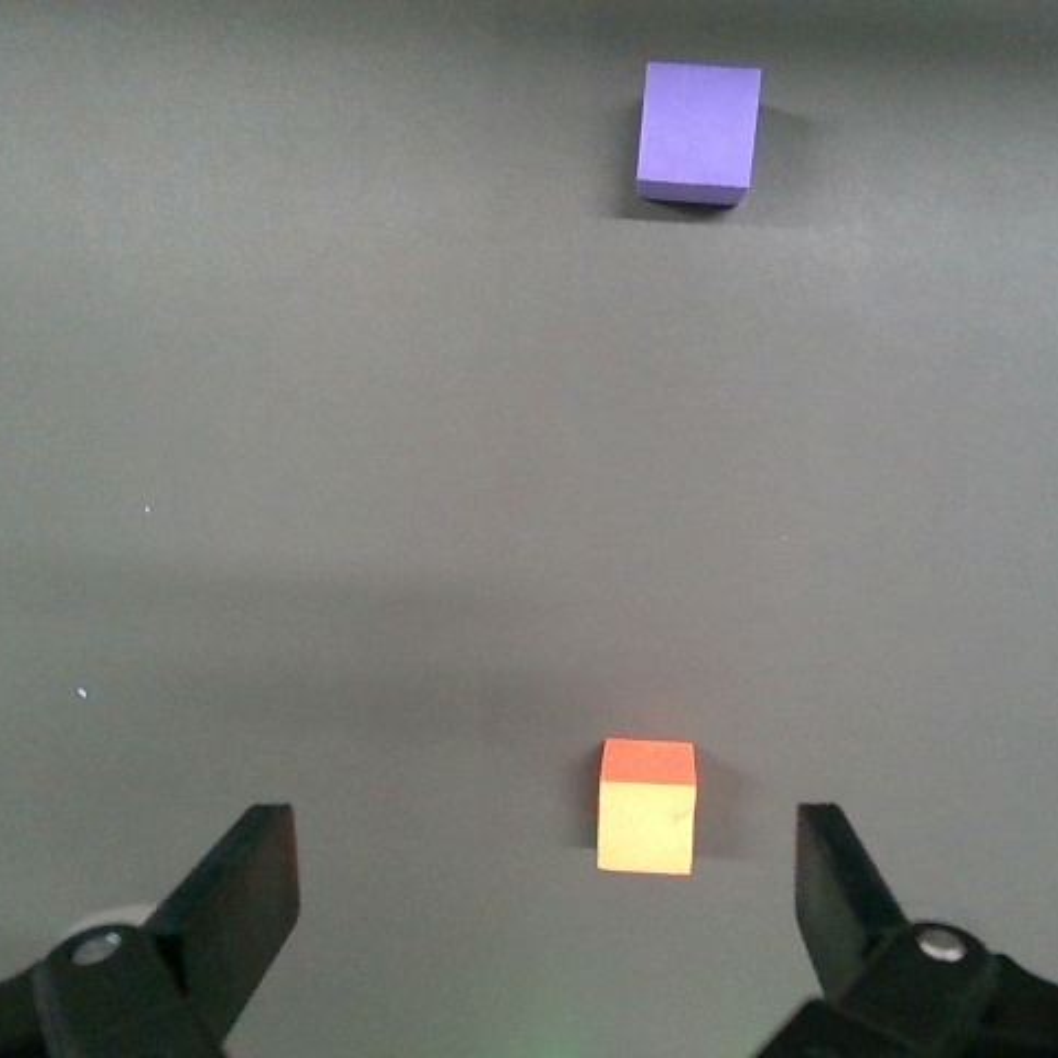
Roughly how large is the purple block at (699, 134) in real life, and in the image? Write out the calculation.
Physical size: about 5.9 cm
Endpoints: (643, 129), (755, 139)
Size in the image = sqrt((755 - 643)^2 + (139 - 129)^2) = 112 px
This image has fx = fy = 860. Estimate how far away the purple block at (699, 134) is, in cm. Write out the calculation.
Depth = focal length * physical size / size in the image = 860 * 5.9 / 112 = 45.3 cm
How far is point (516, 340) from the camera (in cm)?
53.6
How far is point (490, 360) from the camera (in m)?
0.54
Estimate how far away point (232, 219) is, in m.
0.53
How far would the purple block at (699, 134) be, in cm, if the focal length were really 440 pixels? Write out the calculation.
Depth = focal length * physical size / size in the image = 440 * 5.9 / 112 = 23.2 cm
